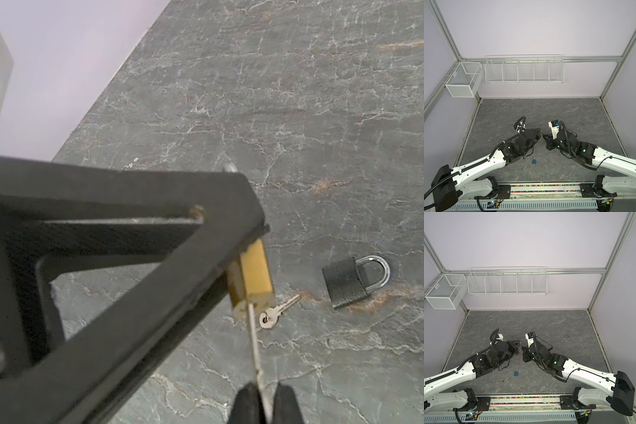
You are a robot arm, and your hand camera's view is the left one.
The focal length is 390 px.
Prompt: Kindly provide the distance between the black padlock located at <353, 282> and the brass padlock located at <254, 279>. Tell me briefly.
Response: Roughly 22.5 cm in a straight line.

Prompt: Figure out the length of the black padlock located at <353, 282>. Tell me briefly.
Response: Roughly 5.3 cm at its longest.

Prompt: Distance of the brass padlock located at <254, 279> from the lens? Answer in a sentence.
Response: The camera is 9.9 cm from the brass padlock located at <254, 279>.

